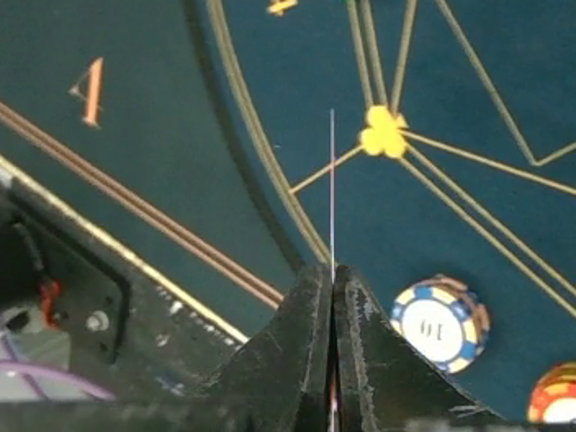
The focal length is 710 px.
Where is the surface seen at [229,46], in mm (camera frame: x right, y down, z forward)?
(-28, -83, 350)

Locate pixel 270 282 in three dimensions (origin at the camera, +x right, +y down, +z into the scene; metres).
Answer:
(-0.008, 0.035, 0.383)

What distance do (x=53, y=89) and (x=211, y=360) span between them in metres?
0.196

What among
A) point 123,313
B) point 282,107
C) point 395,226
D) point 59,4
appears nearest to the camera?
point 395,226

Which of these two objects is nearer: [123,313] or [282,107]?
[282,107]

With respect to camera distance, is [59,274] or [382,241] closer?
[382,241]

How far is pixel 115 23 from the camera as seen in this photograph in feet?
1.314

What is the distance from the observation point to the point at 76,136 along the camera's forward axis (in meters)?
0.455

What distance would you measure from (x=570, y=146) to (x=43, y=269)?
372 mm

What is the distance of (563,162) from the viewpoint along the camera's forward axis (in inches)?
10.27

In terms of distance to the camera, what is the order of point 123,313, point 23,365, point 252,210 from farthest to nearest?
point 23,365 → point 123,313 → point 252,210

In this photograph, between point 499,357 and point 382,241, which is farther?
point 382,241

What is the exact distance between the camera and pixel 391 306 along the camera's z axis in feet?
1.019

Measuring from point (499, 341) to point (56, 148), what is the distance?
312 millimetres

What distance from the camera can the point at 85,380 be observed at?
1.715 ft

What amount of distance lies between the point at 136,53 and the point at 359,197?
0.157 metres

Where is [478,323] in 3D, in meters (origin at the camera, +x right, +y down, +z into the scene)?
(0.080, 0.045, 0.293)

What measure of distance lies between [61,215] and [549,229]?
335 millimetres

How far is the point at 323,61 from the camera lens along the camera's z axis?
0.317 meters

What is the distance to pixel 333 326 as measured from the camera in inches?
4.31

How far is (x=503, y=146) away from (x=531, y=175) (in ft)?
0.052

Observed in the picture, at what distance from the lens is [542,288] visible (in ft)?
0.922

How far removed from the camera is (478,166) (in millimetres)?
283
